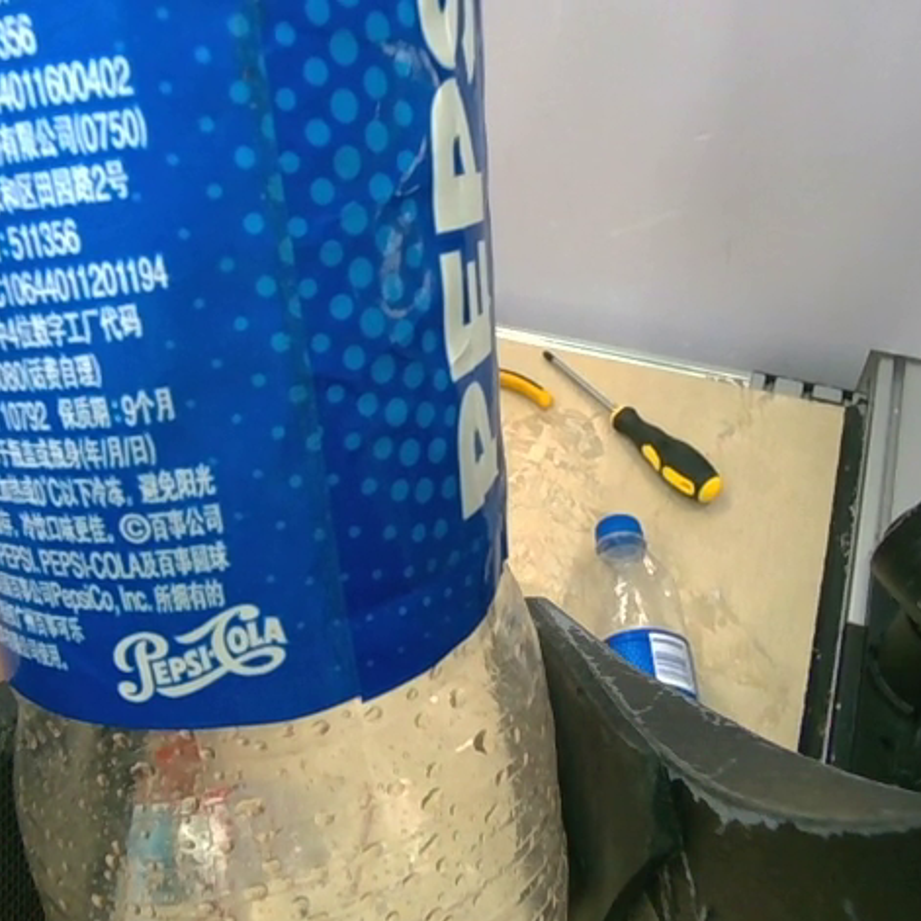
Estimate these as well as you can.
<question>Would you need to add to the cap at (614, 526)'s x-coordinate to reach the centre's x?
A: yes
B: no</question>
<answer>B</answer>
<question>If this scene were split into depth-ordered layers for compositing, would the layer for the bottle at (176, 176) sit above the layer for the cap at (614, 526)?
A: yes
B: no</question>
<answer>A</answer>
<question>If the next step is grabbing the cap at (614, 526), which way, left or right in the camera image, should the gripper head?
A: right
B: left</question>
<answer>A</answer>
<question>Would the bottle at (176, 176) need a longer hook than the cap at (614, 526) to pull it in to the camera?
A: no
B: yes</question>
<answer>A</answer>
